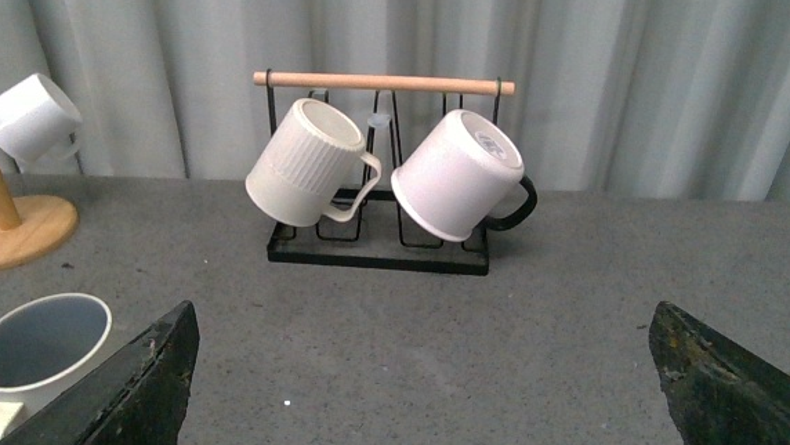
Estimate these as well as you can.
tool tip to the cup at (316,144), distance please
Estimated at 386 millimetres.

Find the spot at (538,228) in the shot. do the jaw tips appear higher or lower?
The jaw tips are lower in the shot.

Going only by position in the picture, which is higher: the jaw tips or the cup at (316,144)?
The cup at (316,144) is higher in the picture.

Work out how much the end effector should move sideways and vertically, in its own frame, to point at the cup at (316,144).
Shift 54 millimetres left and 134 millimetres down.

